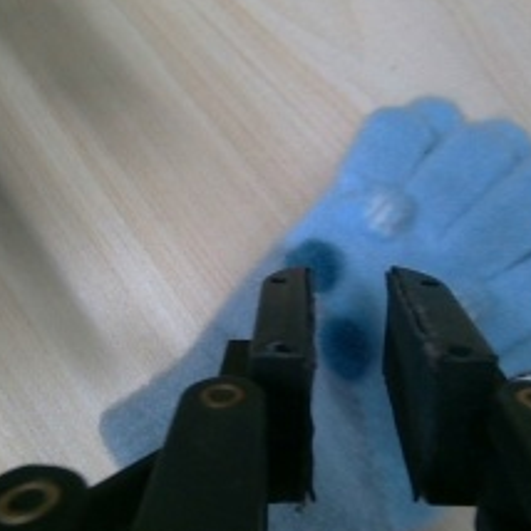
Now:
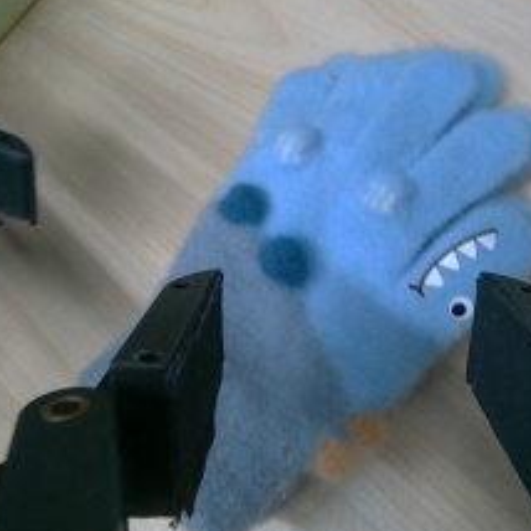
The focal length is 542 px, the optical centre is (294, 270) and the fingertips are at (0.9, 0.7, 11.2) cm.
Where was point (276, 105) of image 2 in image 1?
[367, 147]
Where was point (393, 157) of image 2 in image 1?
[480, 263]
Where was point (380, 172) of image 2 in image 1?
[464, 276]
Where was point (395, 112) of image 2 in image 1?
[497, 216]
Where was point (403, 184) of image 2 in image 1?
[483, 297]
